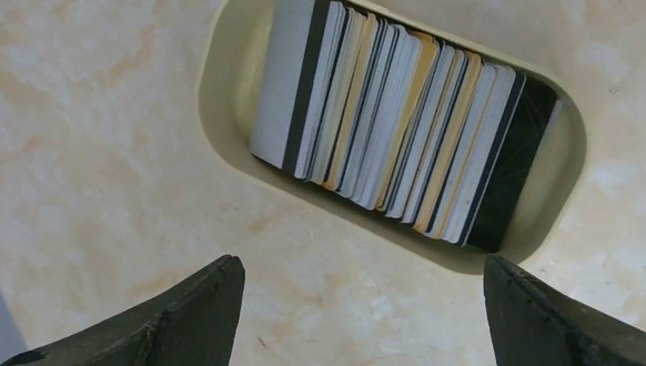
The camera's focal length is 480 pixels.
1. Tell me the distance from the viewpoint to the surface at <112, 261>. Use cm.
Roughly 34.9 cm
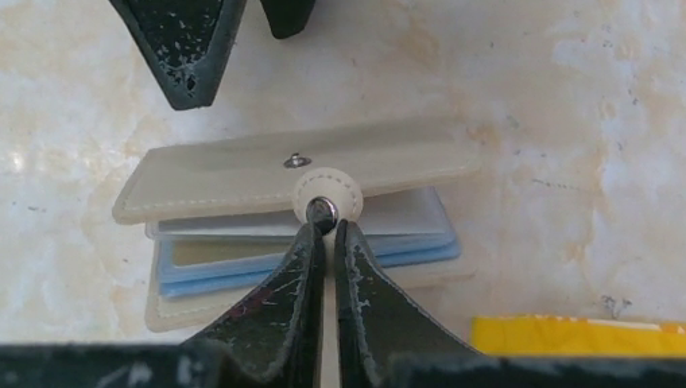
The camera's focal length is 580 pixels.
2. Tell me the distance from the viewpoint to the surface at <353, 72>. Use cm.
Roughly 24.2 cm
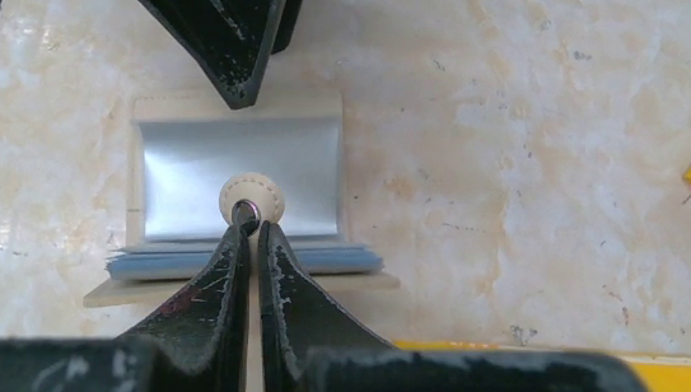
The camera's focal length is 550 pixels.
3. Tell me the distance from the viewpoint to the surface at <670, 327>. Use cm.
Roughly 29.0 cm
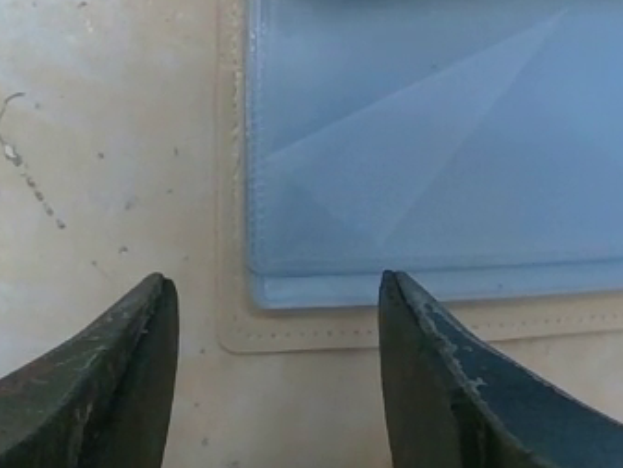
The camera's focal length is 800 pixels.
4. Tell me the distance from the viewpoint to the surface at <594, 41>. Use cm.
Roughly 16.6 cm
